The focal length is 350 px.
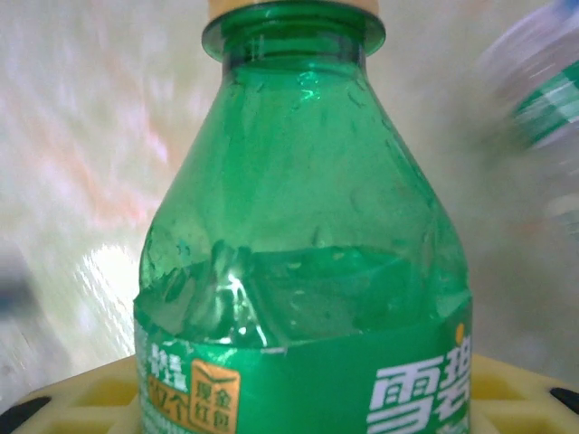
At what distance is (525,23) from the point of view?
0.487 ft

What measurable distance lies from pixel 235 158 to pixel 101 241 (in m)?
0.153

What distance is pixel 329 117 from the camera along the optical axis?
0.065 meters

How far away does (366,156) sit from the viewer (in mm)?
64

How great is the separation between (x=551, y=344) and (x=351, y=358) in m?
0.167

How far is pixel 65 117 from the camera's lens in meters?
0.196

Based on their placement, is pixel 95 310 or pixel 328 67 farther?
pixel 95 310

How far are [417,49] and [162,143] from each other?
146mm

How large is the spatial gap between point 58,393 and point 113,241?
0.430 feet

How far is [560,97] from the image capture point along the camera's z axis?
140 mm

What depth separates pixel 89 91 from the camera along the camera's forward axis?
0.197 metres

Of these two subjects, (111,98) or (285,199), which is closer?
(285,199)

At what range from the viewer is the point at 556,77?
0.141 m

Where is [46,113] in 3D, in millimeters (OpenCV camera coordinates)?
(-139, -59, 197)

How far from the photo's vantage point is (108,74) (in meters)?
0.198

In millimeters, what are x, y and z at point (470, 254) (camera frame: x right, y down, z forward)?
(87, 18, 171)

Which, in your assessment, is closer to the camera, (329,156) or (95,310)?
(329,156)
